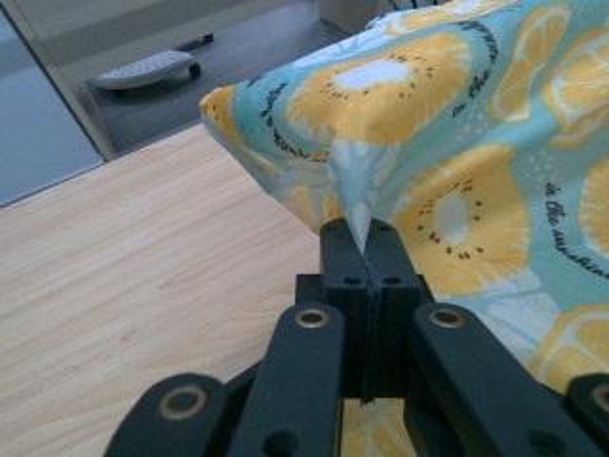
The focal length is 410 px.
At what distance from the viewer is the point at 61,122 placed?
3.825ft

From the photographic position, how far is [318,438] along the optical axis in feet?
0.156

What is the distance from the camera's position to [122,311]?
0.283 metres

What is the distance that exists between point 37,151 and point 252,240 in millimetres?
1152

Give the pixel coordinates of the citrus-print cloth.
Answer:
(518, 181)

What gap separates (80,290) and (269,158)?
0.227m

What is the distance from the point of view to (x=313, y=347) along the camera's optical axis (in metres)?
0.063

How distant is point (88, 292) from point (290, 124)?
24.4cm

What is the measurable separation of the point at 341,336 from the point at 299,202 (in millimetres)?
91

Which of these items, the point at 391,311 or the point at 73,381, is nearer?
the point at 391,311

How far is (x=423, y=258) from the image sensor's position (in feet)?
0.472

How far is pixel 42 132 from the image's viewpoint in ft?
3.783

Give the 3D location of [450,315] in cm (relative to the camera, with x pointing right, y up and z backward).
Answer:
(2.5, -1.5, -7.1)

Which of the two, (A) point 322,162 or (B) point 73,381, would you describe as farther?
(B) point 73,381

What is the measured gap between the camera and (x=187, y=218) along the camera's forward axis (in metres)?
0.335

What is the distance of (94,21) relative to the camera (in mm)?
1077

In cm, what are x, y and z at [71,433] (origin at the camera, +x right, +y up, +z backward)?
(-13.1, -11.5, -23.2)

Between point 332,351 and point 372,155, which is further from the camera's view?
point 372,155
